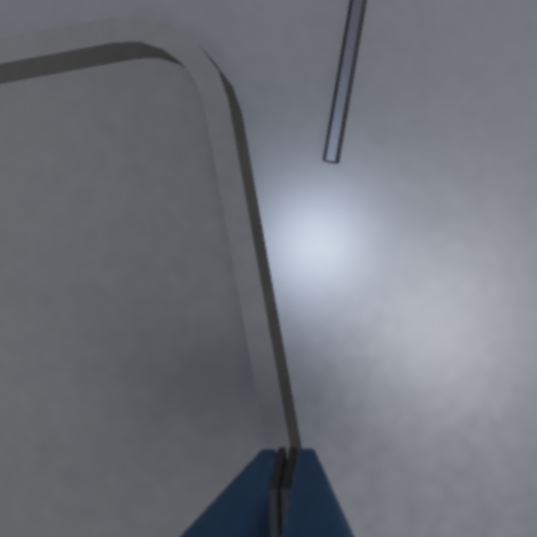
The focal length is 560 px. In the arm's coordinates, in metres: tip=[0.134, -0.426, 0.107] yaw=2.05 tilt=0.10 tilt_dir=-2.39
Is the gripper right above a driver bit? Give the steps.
Driver bit: pixel (352, 37)
Going straight down, the gripper lands at: (305, 413)
Error right in the picture ≈ 0.015 m
Error up in the picture ≈ 0.101 m
Picture right, in the arm's axes = (cos(yaw), sin(yaw)) = (cos(2.05), sin(2.05)) = (-0.461, 0.887)
Picture up, in the arm's axes = (-sin(yaw), cos(yaw)) = (-0.887, -0.461)
Move = error right × picture right + error up × picture up = 0.015 × (-0.461, 0.887) + 0.101 × (-0.887, -0.461) = (-0.097, -0.033) m
Goal = tip + move = (0.134, -0.426) + (-0.097, -0.033) = (0.037, -0.459) m
Length of the move = √((-0.097)² + (-0.033)²) = 0.102 m
Lined up (within 0.02 m)? 0.102 ≥ 0.02, so no
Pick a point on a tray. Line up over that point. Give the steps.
Tray: pixel (55, 317)
Going straight down, the gripper lands at: (305, 413)
Error right in the picture ≈ -0.068 m
Error up in the picture ≈ 0.029 m
Picture right, in the arm's axes = (cos(yaw), sin(yaw)) = (cos(2.05), sin(2.05)) = (-0.461, 0.887)
Picture up, in the arm's axes = (-sin(yaw), cos(yaw)) = (-0.887, -0.461)
Move = error right × picture right + error up × picture up = -0.068 × (-0.461, 0.887) + 0.029 × (-0.887, -0.461) = (0.006, -0.074) m
Goal = tip + move = (0.134, -0.426) + (0.006, -0.074) = (0.140, -0.500) m
Length of the move = √(0.006² + (-0.074)²) = 0.074 m
Lined up before the move (within 0.02 m)? 0.074 ≥ 0.02, so no
